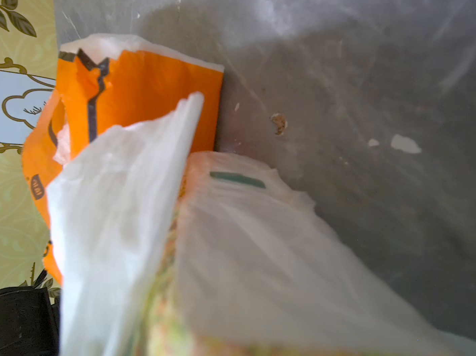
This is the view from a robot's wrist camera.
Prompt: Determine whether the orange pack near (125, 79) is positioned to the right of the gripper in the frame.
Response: No

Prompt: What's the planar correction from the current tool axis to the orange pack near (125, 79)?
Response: 4.0 cm left, 8.2 cm up

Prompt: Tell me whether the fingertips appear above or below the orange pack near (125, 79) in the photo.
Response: Below

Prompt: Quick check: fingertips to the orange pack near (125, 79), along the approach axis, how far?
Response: 4.4 cm

